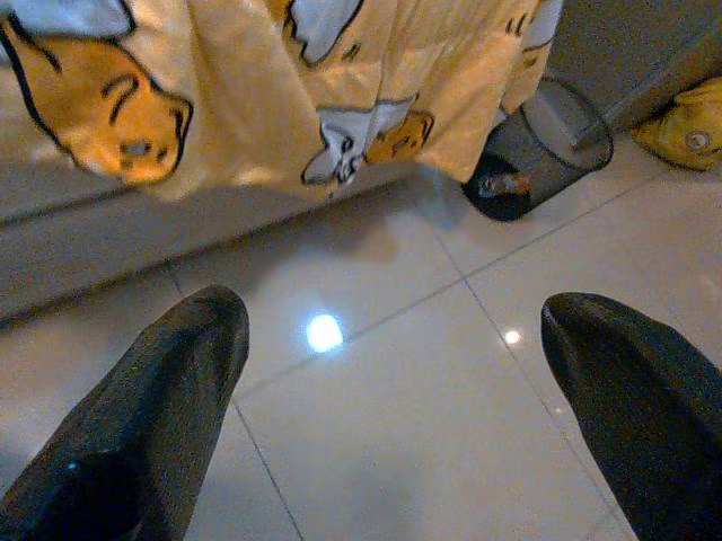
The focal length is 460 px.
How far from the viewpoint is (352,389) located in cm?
80.6

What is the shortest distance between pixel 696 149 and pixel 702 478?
157.2cm

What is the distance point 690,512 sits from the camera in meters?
0.063

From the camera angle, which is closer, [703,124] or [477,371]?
[477,371]

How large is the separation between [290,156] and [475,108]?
1.010 feet

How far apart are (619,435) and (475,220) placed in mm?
984

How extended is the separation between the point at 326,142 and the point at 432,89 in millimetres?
203

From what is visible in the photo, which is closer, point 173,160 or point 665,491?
point 665,491

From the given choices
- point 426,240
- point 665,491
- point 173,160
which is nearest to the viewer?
point 665,491

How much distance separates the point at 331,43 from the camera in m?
0.472

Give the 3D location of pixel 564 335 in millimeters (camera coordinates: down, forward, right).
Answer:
(14, 93, 41)

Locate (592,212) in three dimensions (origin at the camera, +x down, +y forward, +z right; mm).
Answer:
(-142, 1166, 591)

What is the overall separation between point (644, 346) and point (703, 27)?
1.193m

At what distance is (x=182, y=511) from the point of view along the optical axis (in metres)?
0.071

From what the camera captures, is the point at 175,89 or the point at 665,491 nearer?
the point at 665,491

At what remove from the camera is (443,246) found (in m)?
0.975

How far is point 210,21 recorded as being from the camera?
0.363 metres

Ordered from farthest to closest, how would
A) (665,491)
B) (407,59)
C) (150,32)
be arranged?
(407,59), (150,32), (665,491)

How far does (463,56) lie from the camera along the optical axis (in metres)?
0.619

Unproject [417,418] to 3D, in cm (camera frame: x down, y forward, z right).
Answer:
(27.1, 82.3, 10.1)

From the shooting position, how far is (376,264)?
0.909m

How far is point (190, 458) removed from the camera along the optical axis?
0.073m

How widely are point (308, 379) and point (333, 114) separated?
0.448 metres
